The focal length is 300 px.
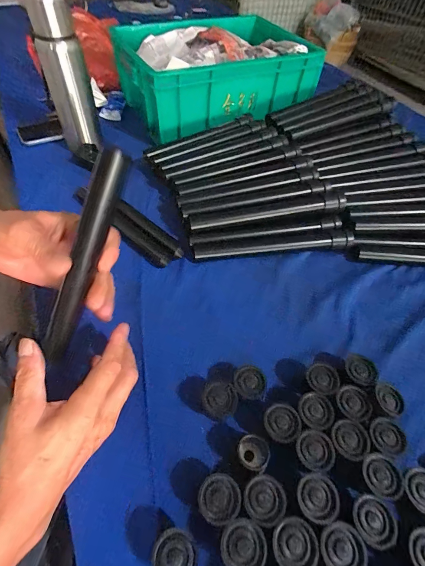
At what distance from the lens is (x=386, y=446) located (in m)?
0.28

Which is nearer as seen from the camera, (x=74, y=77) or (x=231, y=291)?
(x=231, y=291)

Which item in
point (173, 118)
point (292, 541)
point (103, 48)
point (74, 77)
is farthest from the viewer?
point (103, 48)

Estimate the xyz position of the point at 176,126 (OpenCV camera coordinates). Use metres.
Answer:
(-0.074, -0.324, 0.623)

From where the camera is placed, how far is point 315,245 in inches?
18.36

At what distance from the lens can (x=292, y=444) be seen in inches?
11.10

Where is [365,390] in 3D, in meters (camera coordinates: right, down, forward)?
(0.160, 0.113, 0.315)

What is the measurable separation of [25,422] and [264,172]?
1.578 ft

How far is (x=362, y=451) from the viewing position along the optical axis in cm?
27.9

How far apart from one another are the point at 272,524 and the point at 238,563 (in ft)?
0.12

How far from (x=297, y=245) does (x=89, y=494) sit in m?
0.40

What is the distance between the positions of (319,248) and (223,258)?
0.15 meters

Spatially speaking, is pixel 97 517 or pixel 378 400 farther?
pixel 378 400

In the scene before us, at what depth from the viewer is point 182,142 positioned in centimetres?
57.1

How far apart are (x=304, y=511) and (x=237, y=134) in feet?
1.95

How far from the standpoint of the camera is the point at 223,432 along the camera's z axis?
0.32 m

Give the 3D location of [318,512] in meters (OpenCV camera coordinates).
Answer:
(0.088, 0.191, 0.251)

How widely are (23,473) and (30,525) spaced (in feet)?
0.14

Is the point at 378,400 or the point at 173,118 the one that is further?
the point at 173,118

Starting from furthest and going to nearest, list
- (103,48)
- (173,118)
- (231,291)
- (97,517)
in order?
1. (103,48)
2. (173,118)
3. (231,291)
4. (97,517)

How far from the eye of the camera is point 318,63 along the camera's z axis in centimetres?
64.5

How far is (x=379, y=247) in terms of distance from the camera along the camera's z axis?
463 millimetres

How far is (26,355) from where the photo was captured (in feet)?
0.84
